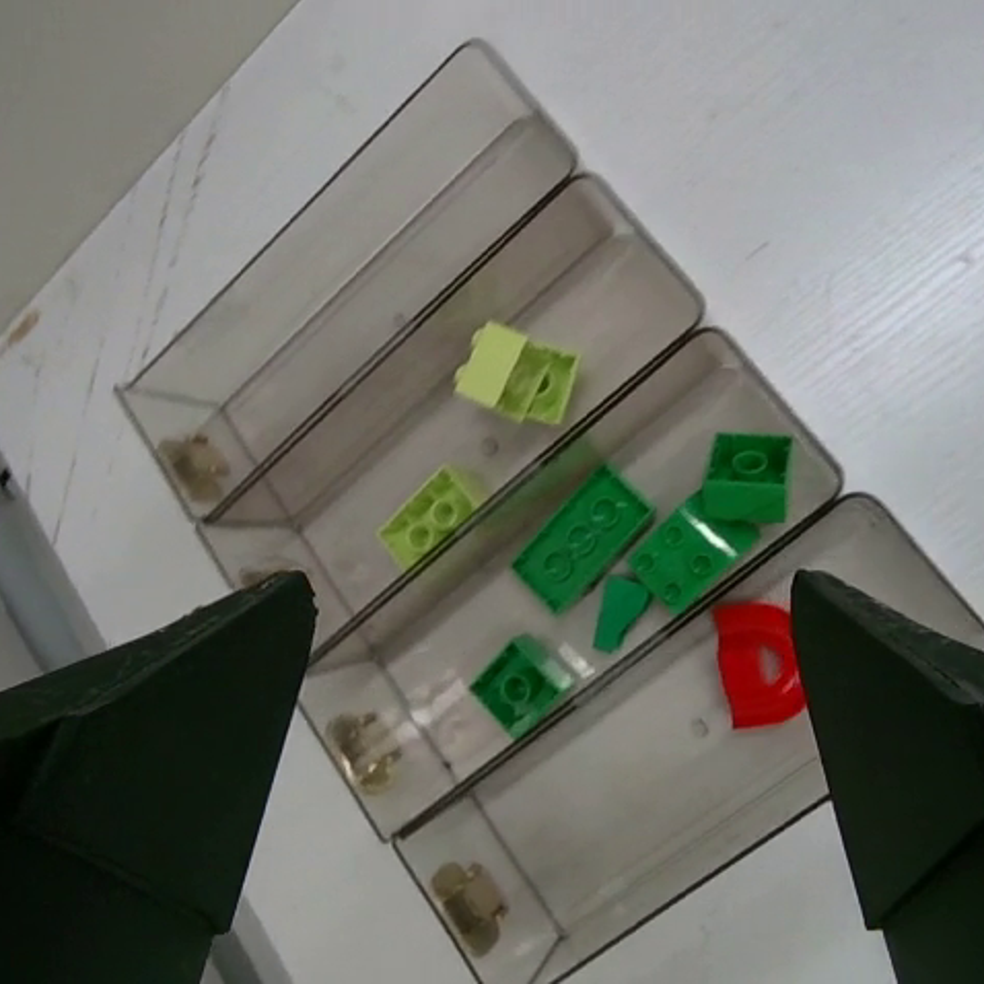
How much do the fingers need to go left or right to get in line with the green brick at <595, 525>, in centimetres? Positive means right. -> 1.5
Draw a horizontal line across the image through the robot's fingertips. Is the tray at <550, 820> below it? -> yes
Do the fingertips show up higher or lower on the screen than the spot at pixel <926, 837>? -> higher
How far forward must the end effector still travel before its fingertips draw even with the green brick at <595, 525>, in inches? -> 5.1
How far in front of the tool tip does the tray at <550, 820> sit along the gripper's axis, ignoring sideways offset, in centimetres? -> 3.5
